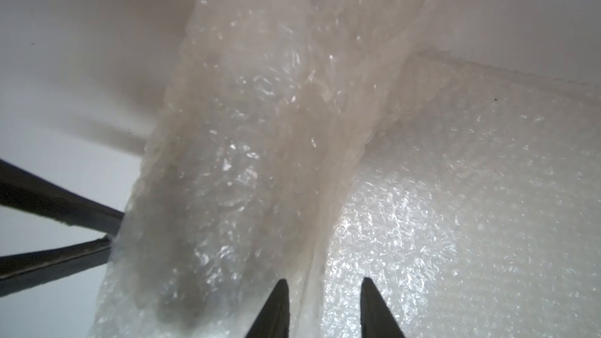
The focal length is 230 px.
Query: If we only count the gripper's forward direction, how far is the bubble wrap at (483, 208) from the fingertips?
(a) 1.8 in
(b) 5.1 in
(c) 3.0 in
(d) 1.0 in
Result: c
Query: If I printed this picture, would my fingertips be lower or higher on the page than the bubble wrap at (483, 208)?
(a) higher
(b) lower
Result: b
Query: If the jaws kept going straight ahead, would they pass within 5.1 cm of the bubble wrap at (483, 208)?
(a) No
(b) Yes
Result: a
